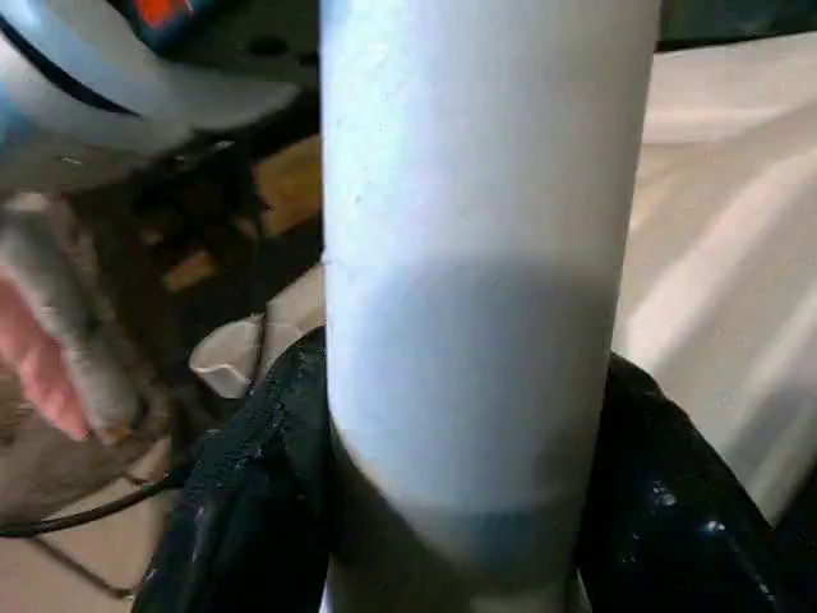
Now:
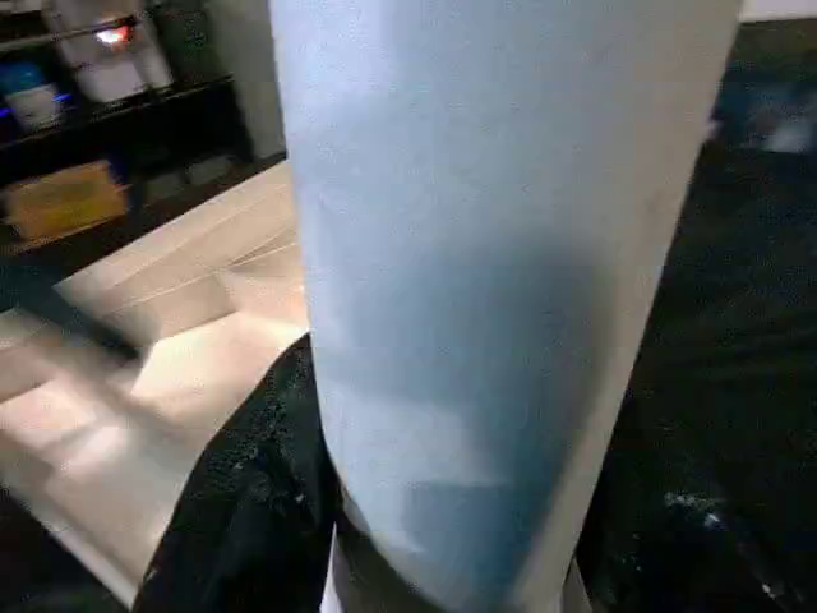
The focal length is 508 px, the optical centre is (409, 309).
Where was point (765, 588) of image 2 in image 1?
on the gripper
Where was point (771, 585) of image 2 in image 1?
on the gripper
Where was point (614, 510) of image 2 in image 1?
on the gripper
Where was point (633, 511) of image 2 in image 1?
on the gripper
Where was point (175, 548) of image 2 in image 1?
on the gripper
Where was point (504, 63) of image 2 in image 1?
out of view
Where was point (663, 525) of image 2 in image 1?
on the gripper
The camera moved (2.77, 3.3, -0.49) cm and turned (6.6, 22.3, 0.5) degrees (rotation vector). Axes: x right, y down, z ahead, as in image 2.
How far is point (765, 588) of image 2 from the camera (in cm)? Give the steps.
Match in image 1: it moves with the camera, so can't triangulate
Depth ≈ 5.5 cm
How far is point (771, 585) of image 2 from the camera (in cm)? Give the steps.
Match in image 1: it moves with the camera, so can't triangulate
Depth ≈ 5.5 cm
